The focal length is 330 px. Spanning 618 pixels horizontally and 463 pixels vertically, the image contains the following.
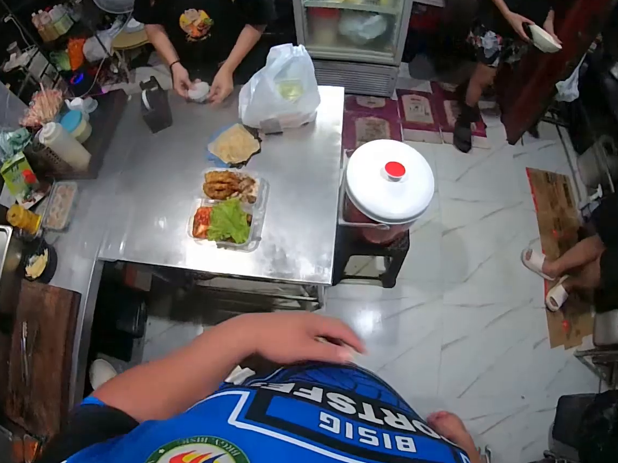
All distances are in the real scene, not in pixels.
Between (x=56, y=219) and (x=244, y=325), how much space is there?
2.990 feet

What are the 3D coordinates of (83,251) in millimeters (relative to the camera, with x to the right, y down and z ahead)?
(-693, 52, 854)

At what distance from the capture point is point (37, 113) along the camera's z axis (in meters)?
0.865

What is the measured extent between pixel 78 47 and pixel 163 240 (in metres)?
2.084

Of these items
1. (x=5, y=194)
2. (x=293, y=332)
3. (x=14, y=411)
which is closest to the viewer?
(x=293, y=332)

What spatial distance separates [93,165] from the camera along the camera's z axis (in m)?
0.938

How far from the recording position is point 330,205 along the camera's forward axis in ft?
2.933

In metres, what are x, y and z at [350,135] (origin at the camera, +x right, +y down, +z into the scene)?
(0.251, -0.576, 1.932)

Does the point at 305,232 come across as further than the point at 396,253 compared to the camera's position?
No

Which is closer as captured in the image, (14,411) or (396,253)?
(14,411)

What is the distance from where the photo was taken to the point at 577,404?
129.4 centimetres

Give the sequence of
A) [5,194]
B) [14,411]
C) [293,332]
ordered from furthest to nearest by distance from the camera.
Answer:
[5,194] > [14,411] > [293,332]

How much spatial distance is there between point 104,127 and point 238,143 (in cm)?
55.7

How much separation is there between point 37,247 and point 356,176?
1053 millimetres

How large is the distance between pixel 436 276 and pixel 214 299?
1.146m

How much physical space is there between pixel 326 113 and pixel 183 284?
1025mm

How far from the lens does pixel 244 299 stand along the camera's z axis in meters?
1.619

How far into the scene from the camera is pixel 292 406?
26.8 centimetres

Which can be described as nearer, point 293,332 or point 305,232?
point 293,332

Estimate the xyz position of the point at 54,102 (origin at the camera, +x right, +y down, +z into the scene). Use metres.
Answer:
(-0.923, -0.507, 0.890)

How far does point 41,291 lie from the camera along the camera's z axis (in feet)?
2.572

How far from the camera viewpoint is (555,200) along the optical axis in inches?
68.89

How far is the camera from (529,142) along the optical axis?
1852 mm
